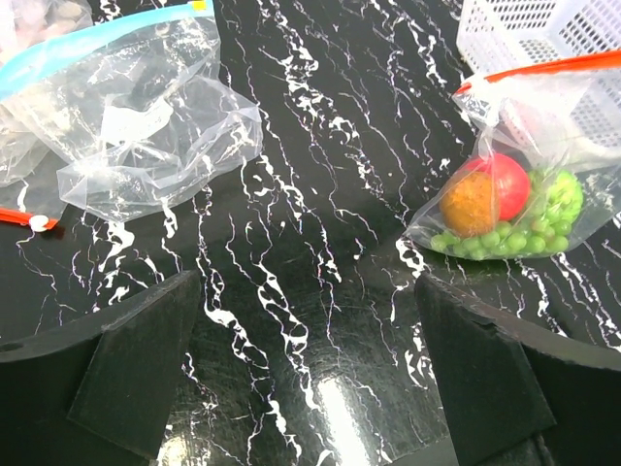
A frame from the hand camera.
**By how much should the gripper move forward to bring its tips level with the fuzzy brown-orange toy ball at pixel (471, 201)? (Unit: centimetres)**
18.1

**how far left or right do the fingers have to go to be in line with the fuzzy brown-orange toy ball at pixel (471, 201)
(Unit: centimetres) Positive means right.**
+15.5

